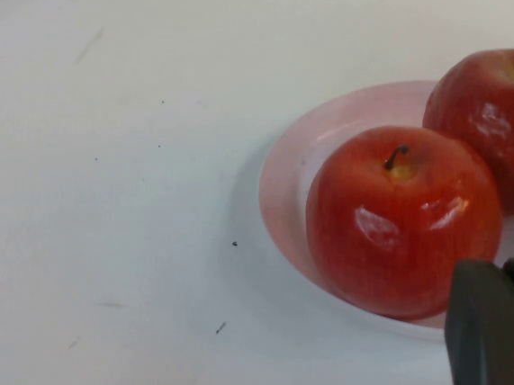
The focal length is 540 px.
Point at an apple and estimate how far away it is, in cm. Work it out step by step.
Location: (402, 203)
Edges: (308, 193), (496, 249)
Size in the image = √((496 - 308)² + (249 - 193)²) = 196 px
Actual size ≈ 7.8 cm
Depth = focal length · actual size / size in the image = 540 · 7.8 / 196 = 21.5 cm
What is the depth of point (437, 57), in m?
0.411
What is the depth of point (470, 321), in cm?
8.4
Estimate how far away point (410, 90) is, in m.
0.354
